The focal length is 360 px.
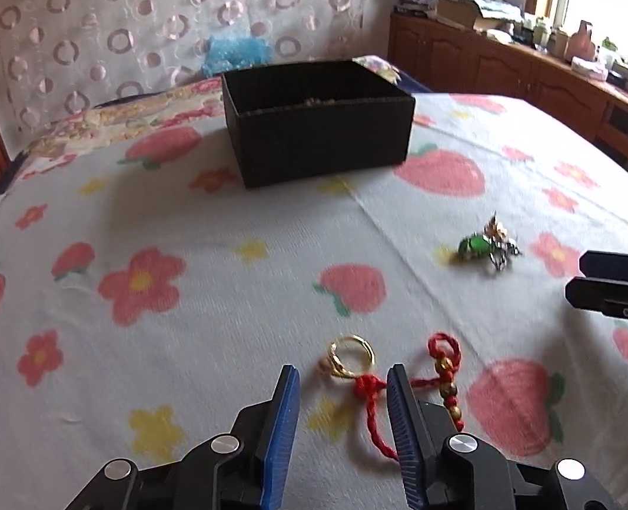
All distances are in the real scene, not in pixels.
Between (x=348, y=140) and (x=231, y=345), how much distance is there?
161mm

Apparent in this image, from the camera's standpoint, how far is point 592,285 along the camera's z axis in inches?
5.75

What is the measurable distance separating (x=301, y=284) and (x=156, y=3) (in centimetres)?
206.8

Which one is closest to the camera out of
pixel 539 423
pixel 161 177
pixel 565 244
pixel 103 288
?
pixel 539 423

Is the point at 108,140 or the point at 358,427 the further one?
the point at 108,140

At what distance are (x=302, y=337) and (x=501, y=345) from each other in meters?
0.097

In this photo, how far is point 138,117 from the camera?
3.657 feet

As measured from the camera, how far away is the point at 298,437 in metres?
0.129

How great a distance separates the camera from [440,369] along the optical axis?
14.2 centimetres

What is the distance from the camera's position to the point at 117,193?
0.260m

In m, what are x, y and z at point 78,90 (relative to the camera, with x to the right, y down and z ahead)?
(-1.349, -0.954, 1.584)

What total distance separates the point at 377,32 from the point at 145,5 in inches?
55.67

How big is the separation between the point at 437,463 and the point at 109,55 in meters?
2.212

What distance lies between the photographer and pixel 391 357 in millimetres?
155

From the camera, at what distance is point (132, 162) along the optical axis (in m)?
0.297

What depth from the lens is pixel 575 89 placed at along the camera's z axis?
1011 millimetres

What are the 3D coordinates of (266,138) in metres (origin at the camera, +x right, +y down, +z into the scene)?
(-0.032, -0.076, 0.227)

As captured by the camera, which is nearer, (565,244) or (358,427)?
(358,427)

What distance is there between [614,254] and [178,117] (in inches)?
48.01

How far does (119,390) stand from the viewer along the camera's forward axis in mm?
142

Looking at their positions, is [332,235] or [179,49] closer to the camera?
[332,235]

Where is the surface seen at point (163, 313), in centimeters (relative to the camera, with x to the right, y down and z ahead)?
(-7.8, 2.9, 17.4)

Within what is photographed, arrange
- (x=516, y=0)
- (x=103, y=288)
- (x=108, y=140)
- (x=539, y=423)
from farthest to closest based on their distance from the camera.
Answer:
(x=516, y=0)
(x=108, y=140)
(x=103, y=288)
(x=539, y=423)
